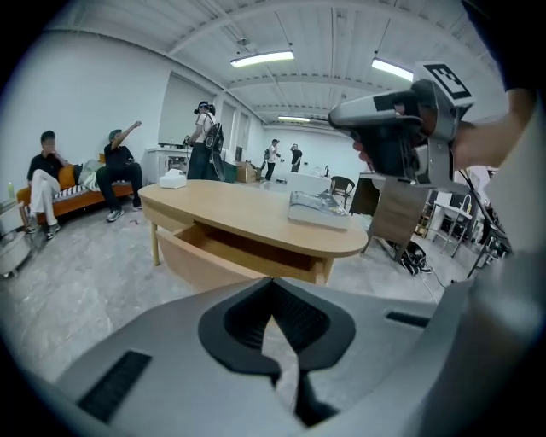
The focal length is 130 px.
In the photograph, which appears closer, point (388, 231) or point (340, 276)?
point (340, 276)

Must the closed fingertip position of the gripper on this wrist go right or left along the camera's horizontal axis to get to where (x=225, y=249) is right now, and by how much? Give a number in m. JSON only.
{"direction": "left", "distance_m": 0.139}

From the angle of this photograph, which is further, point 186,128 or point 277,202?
point 186,128

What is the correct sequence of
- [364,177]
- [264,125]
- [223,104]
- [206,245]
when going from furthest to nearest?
[264,125], [223,104], [364,177], [206,245]

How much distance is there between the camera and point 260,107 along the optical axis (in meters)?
3.832

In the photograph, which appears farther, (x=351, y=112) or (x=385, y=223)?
(x=385, y=223)

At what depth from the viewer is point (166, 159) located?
170.0cm

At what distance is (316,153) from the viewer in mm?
4420

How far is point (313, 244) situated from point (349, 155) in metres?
5.249

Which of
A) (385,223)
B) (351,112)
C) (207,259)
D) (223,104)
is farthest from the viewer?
(223,104)

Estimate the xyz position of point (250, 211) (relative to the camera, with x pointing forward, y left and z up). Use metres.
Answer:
(0.376, 0.064, 0.016)

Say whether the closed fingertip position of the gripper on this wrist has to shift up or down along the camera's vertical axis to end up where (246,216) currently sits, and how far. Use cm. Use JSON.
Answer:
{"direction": "up", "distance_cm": 5.4}

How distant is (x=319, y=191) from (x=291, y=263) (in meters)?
1.949

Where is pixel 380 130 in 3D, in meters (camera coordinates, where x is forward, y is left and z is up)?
(0.113, -0.133, 0.107)

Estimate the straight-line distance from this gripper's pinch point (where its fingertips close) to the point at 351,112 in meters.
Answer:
0.198

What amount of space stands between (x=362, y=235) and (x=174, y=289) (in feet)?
2.675

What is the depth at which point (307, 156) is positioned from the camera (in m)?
4.552

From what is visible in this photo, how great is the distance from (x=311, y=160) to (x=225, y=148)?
123.12 inches

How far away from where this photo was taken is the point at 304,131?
14.054 feet

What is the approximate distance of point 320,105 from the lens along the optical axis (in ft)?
10.183

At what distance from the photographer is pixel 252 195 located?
566 mm

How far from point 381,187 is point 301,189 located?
128.1 centimetres

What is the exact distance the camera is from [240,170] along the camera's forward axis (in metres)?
3.972

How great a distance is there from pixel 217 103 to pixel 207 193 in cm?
389.6

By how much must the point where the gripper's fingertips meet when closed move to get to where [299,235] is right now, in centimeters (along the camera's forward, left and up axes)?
(16.9, -5.3, 1.2)

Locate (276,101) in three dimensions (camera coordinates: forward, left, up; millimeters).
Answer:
(3327, -151, 3724)

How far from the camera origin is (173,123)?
6.474 feet
